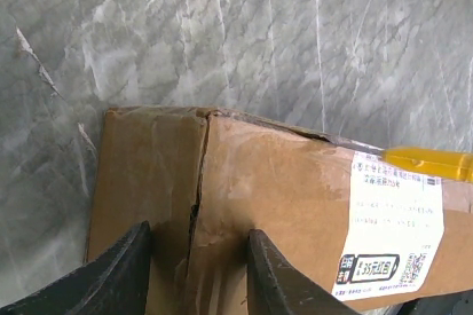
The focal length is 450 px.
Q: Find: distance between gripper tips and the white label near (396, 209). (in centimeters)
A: It measures 9.8 cm.
